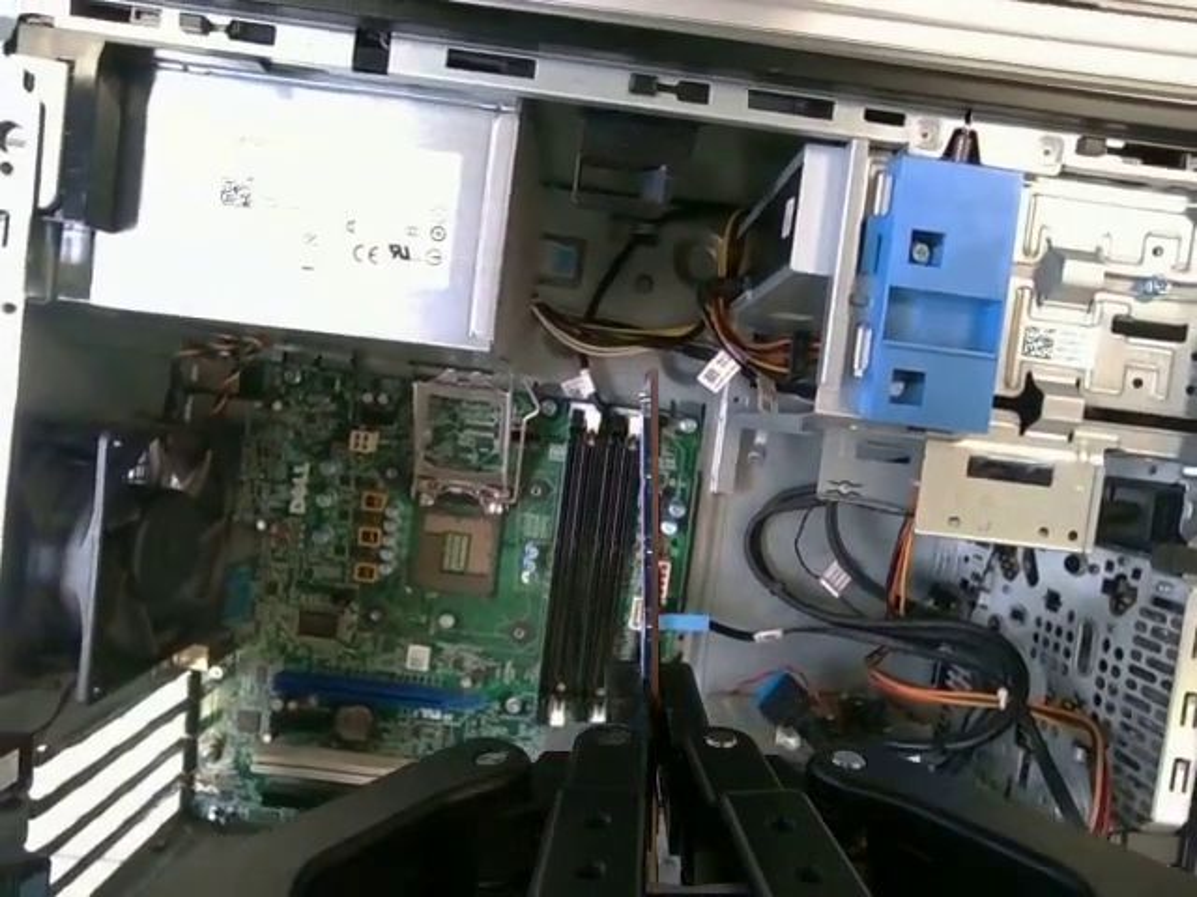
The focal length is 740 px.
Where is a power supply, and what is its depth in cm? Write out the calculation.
Position in the image: (281, 213)
Endpoints: (142, 189), (484, 230)
Size in pixels = sqrt((484 - 142)^2 + (230 - 189)^2) = 344 px
Actual size: about 10.9 cm
Distance = focal length * actual size / size in pixels = 740 * 10.9 / 344 = 23.4 cm
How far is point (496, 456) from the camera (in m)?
0.382
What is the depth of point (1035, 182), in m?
0.235
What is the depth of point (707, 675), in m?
0.407
